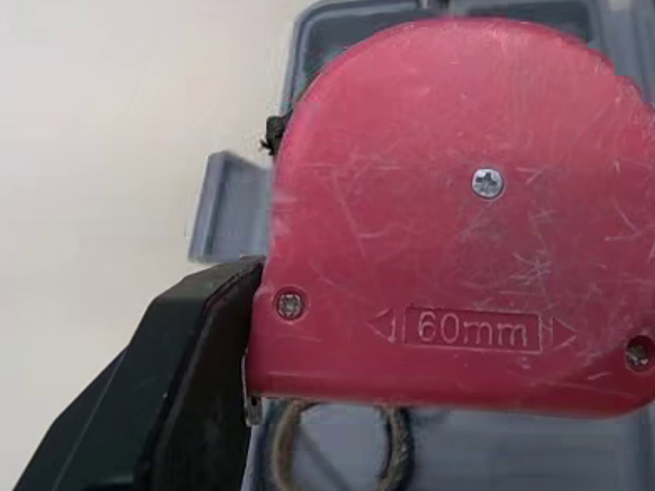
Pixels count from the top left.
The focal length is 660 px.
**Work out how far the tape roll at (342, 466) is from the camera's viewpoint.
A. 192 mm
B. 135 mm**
A

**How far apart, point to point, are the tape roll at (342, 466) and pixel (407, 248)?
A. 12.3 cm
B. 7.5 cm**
A

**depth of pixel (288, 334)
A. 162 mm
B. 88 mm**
B

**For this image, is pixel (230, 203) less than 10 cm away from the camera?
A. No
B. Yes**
A

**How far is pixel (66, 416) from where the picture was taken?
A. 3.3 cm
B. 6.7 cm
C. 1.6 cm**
B

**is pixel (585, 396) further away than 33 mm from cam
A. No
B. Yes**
B

